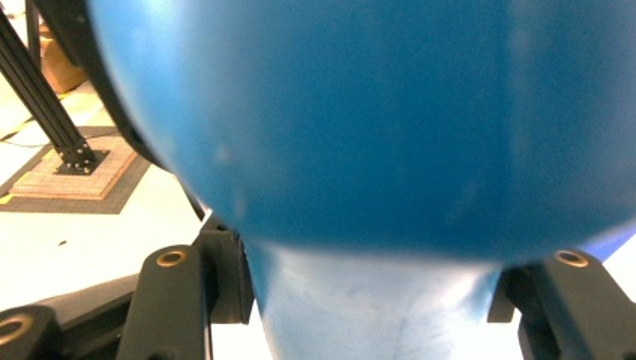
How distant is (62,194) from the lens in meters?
1.620

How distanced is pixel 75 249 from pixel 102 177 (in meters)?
0.476

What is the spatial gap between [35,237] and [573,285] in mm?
1885

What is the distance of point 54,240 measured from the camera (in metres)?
1.399

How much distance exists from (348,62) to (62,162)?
2297mm

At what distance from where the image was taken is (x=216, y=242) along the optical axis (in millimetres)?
82

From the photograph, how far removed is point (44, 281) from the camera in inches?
49.22

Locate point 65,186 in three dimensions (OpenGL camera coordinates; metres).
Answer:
(-1.299, -0.038, -1.665)

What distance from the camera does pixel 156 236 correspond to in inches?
54.80

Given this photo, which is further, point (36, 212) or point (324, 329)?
point (36, 212)

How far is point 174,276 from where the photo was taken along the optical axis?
67 mm

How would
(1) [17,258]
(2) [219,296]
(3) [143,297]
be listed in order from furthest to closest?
(1) [17,258], (2) [219,296], (3) [143,297]

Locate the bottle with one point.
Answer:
[375, 135]

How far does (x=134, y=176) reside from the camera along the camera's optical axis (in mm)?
1704

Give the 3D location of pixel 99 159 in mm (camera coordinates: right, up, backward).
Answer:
(-1228, 111, -1826)

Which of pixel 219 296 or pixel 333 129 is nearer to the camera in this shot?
pixel 333 129

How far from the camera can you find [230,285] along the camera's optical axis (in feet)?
0.271
